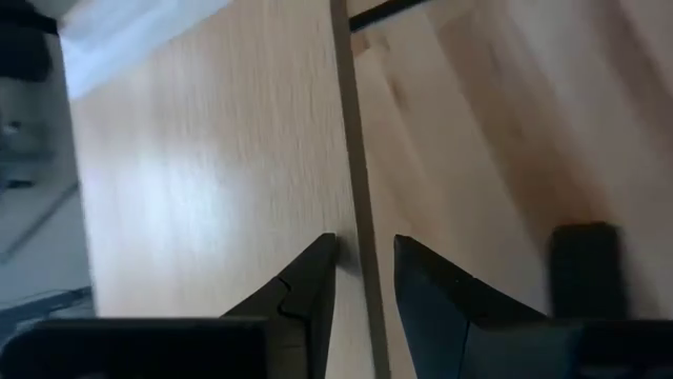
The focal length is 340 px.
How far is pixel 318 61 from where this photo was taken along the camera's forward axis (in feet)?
0.354

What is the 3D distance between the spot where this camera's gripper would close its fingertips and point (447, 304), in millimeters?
46

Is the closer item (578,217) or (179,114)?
(179,114)

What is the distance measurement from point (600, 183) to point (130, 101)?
0.246m

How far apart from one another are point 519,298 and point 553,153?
0.089m

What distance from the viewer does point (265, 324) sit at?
0.112 feet

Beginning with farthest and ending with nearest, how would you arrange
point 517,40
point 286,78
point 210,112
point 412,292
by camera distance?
point 517,40 > point 210,112 > point 286,78 > point 412,292

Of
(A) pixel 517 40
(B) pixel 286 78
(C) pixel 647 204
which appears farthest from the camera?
(A) pixel 517 40

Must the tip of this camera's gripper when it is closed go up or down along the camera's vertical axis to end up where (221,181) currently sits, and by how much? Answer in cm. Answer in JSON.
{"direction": "up", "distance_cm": 2.4}

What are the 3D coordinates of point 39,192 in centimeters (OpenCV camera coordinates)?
(-190.3, -0.4, 214.0)

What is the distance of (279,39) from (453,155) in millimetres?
146

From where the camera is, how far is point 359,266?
10.6 cm

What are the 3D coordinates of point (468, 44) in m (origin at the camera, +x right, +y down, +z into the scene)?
(0.081, -0.093, 0.212)

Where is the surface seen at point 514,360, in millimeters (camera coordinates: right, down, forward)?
(24, 23, 46)

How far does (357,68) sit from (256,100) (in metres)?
0.153

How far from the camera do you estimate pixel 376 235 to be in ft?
0.849

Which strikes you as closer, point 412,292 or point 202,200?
point 412,292

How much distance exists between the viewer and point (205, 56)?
5.31 inches

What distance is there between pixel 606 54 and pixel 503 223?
10.4cm

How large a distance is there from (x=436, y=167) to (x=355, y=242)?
0.142m

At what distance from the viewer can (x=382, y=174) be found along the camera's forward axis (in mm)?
252

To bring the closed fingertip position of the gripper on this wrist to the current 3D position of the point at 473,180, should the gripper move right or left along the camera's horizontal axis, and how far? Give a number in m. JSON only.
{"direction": "right", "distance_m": 0.076}

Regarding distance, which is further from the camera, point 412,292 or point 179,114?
point 179,114

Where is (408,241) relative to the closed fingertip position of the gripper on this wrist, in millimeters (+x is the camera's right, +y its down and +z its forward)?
(10, -5, -11)

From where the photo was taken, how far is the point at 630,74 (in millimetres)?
171

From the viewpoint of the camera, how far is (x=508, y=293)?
0.211 m

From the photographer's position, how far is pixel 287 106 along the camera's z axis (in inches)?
4.55
